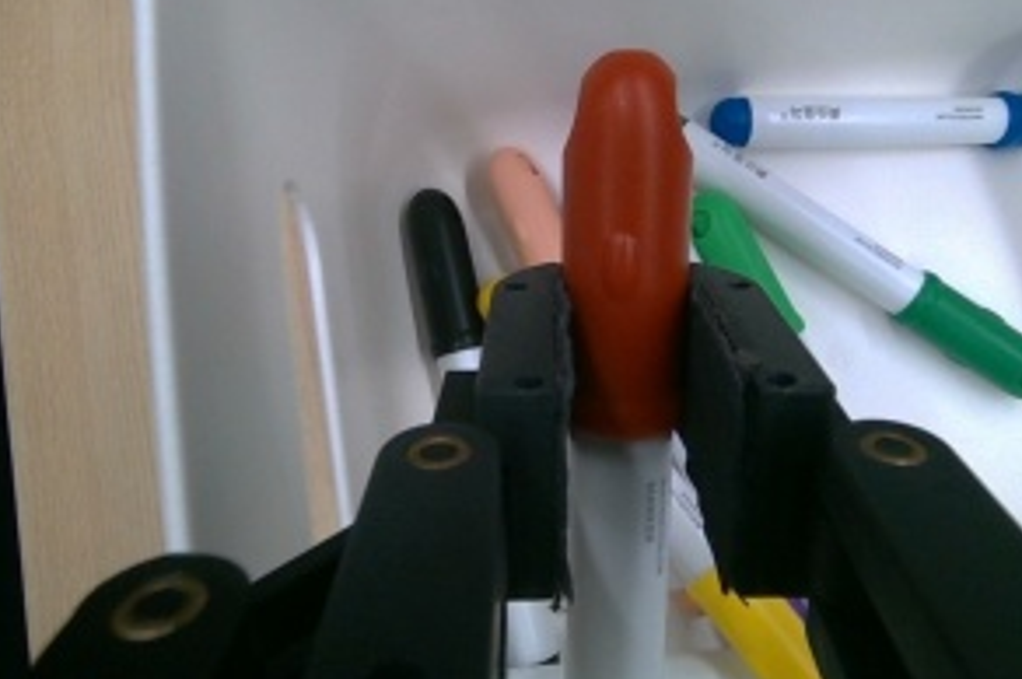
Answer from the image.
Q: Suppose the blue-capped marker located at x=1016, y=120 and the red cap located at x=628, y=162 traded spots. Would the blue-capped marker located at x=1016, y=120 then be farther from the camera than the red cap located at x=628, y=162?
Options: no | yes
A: no
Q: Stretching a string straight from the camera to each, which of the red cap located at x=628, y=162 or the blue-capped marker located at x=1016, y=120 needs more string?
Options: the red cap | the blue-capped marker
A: the blue-capped marker
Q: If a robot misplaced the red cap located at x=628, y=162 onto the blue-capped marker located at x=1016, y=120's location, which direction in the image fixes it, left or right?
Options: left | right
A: left
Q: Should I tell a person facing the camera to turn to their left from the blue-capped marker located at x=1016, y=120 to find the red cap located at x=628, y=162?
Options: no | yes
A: no
